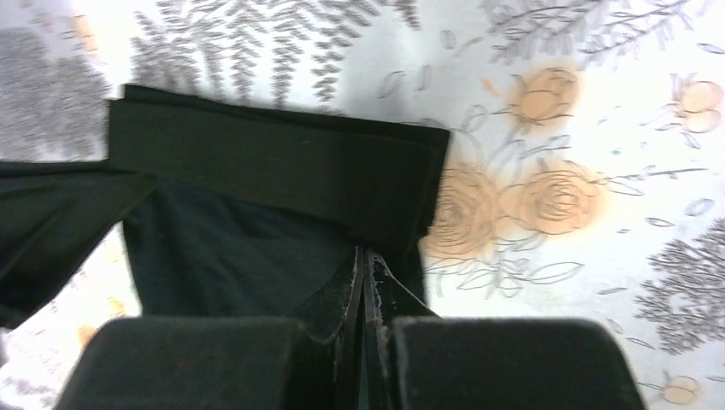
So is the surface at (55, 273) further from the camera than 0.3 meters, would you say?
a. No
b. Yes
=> a
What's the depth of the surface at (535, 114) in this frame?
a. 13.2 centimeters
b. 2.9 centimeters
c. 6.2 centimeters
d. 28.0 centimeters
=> a
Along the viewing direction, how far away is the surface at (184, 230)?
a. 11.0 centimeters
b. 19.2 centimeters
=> b
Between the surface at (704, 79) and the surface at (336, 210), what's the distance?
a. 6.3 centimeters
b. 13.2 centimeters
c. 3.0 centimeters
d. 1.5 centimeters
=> b
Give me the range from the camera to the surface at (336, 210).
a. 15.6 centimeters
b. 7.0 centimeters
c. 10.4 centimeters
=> a
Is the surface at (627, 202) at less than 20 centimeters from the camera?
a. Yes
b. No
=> a
